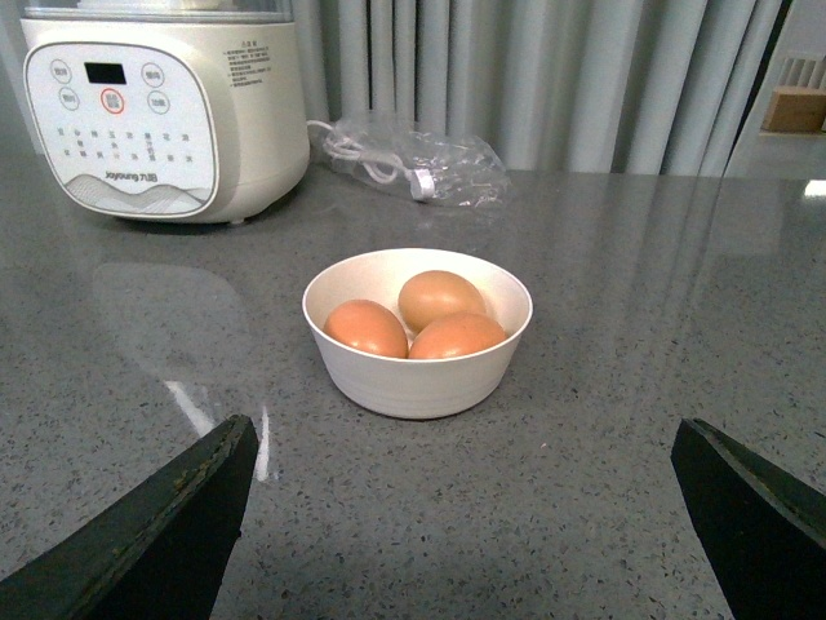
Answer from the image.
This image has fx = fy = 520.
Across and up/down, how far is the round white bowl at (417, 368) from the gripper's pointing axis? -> left 7 mm, down 61 mm
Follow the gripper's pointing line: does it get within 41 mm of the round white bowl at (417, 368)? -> nope
